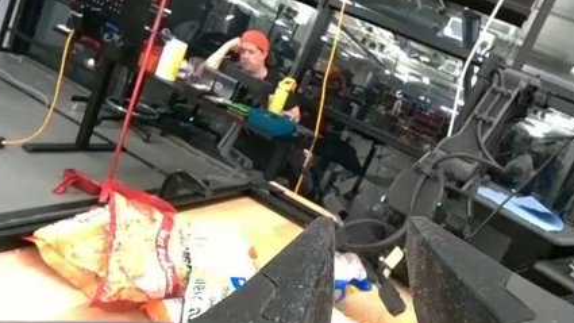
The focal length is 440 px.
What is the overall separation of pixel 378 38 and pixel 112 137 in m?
2.204

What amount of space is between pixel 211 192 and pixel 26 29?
4.152m

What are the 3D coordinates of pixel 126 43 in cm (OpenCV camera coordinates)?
(-81.0, -59.8, 229.3)

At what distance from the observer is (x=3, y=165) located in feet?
7.929

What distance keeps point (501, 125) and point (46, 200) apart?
2231 millimetres

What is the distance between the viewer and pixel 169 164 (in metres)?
3.414

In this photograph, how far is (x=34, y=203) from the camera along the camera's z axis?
2205 mm

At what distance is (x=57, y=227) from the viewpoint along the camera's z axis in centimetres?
46.0

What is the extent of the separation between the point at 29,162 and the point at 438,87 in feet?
9.403

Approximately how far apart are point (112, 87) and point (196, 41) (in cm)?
101.9

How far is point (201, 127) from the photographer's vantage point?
3.884 metres

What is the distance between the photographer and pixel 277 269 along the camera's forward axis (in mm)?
77

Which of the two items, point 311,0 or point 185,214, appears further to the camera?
point 311,0

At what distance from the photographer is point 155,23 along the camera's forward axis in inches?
91.39

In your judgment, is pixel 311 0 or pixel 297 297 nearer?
pixel 297 297

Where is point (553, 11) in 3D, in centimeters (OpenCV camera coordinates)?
(197.9, -111.7, 305.1)

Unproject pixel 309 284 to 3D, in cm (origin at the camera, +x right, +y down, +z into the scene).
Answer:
(0.4, 2.0, 7.0)

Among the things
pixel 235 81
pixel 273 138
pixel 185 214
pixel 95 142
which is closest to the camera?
pixel 185 214

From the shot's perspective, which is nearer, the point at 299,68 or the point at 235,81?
the point at 235,81

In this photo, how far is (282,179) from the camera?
2.790 meters

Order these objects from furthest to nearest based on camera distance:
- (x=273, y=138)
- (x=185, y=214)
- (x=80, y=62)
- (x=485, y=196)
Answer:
1. (x=80, y=62)
2. (x=273, y=138)
3. (x=485, y=196)
4. (x=185, y=214)

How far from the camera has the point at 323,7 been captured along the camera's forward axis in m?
3.398

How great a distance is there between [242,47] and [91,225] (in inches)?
89.05
